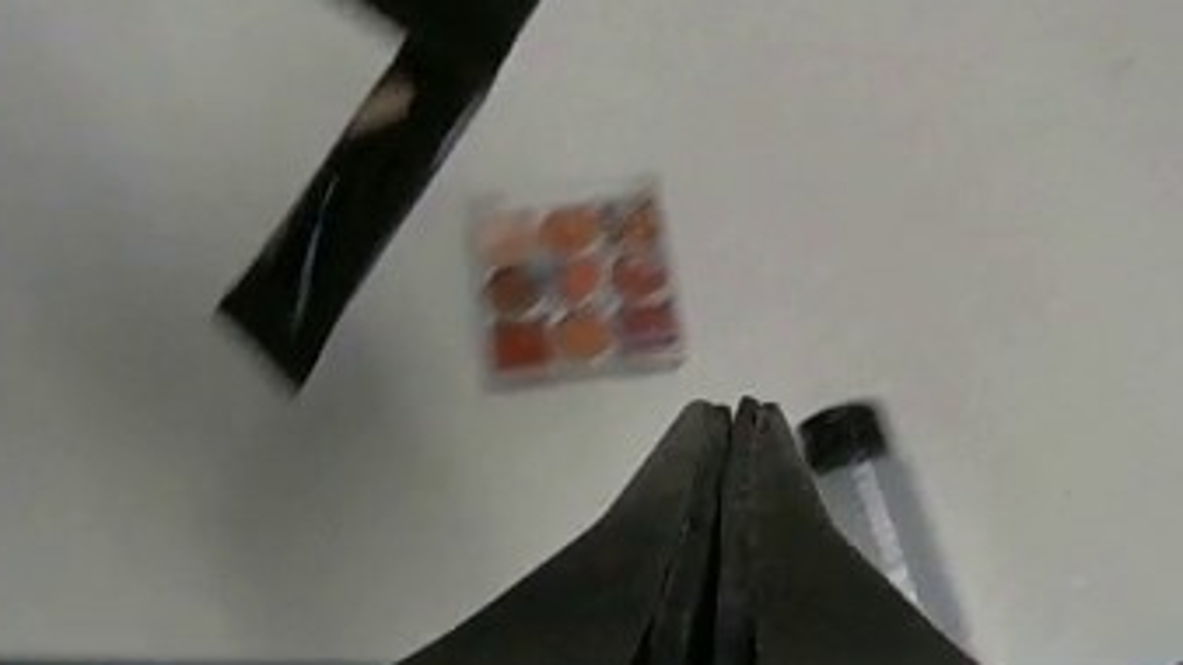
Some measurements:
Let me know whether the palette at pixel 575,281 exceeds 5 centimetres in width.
yes

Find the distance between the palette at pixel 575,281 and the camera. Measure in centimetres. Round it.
47 centimetres

